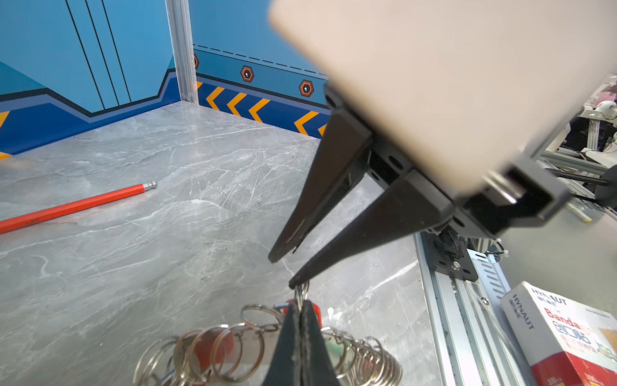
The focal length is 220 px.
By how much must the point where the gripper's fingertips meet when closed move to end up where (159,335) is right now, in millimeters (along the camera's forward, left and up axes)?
(117, 137, -83)

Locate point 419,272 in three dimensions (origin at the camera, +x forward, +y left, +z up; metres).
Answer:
(0.323, -0.178, -0.117)

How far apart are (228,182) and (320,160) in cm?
35.0

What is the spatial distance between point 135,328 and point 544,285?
0.566 meters

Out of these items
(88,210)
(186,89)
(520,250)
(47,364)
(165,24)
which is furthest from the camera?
(186,89)

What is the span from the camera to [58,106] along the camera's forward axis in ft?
1.467

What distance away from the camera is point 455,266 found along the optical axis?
32.8cm

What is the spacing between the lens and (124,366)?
19.0 centimetres

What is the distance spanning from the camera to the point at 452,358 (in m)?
0.241

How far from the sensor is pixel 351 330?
24.4 cm

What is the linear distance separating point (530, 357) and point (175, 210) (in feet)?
1.590

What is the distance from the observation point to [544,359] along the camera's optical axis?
0.752ft

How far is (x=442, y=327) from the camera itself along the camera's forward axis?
0.876 ft

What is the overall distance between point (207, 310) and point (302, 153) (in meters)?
0.398

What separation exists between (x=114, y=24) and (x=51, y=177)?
1.231 feet

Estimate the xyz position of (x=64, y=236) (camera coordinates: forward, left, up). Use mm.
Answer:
(276, 301, -57)

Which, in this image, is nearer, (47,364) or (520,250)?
(47,364)

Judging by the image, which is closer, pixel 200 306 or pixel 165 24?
pixel 200 306

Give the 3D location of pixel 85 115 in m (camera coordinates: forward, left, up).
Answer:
(0.497, 0.496, 0.158)

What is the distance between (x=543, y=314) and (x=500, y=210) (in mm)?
277

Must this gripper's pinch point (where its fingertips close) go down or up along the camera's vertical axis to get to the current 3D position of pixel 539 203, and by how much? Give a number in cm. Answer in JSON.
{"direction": "up", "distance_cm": 4.6}

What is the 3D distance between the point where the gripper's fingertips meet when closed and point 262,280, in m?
0.194

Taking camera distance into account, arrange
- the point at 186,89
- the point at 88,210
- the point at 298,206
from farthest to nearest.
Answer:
1. the point at 186,89
2. the point at 88,210
3. the point at 298,206

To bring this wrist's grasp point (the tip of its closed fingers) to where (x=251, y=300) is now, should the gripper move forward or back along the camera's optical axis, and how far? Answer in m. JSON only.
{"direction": "forward", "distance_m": 0.157}

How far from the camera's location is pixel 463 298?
30.2 cm

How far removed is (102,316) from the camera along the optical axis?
0.708 ft

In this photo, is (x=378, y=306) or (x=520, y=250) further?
(x=520, y=250)
